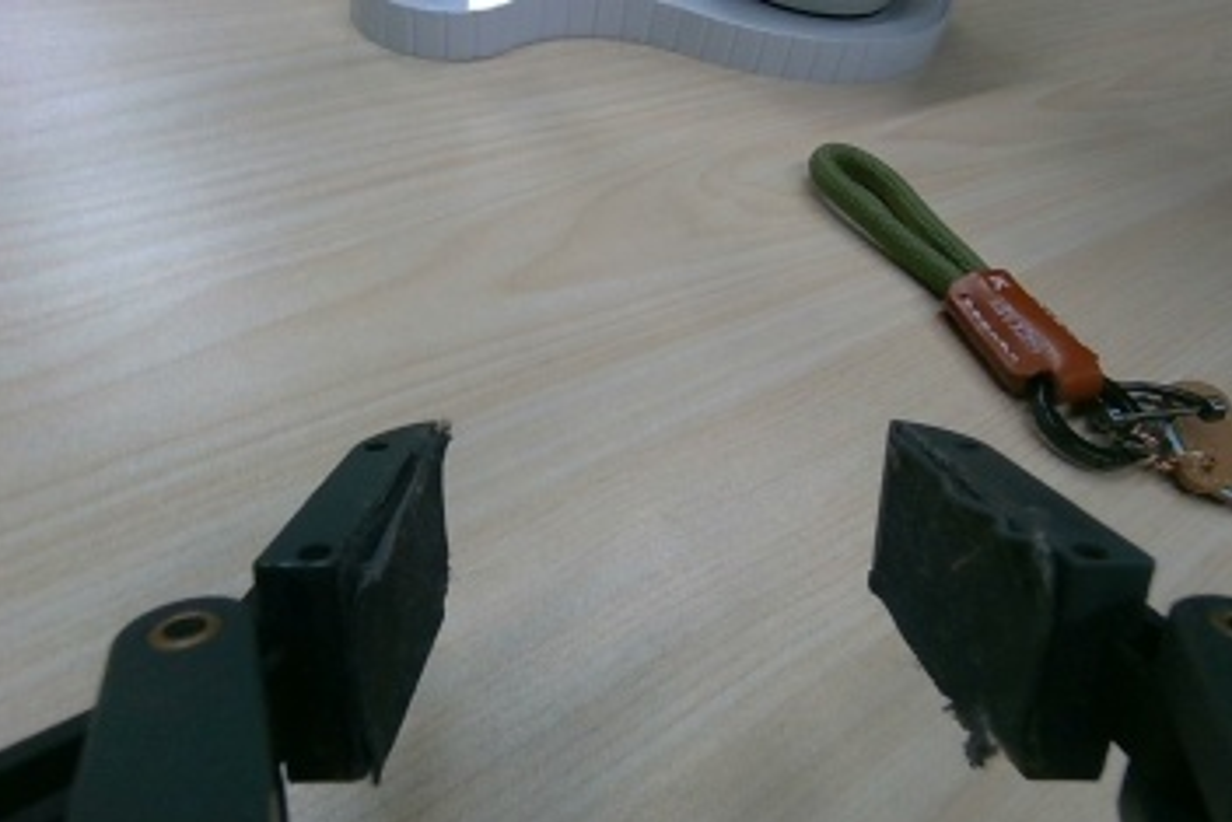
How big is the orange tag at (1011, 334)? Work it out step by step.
Real span: about 4.1 cm
Edge pixels: (956, 281), (1080, 400)
Span in pixels = sqrt((1080 - 956)^2 + (400 - 281)^2) = 172 px
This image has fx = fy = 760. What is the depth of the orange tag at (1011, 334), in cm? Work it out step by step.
Depth = focal length * real span / span in pixels = 760 * 4.1 / 172 = 18.1 cm
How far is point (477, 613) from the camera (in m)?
0.128
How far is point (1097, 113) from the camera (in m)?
0.295
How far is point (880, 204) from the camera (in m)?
0.226
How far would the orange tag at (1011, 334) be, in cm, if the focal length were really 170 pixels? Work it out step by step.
Depth = focal length * real span / span in pixels = 170 * 4.1 / 172 = 4.1 cm
